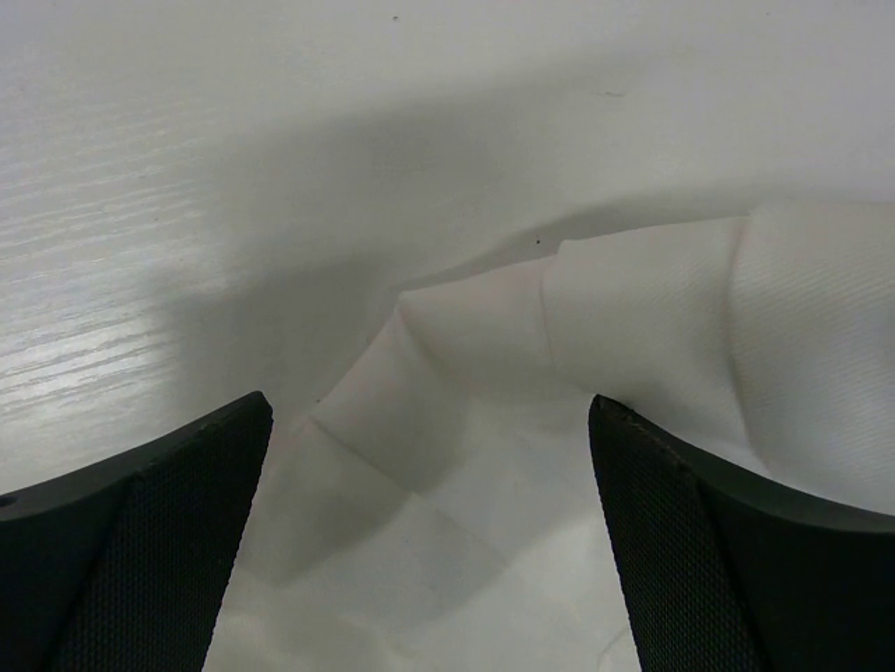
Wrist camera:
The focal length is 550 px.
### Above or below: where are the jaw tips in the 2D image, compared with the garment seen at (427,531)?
The jaw tips appear above the garment seen at (427,531) in the 2D image.

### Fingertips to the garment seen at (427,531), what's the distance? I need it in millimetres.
My estimate: 62 millimetres.

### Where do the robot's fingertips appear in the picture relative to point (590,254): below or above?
The robot's fingertips appear below point (590,254) in the picture.

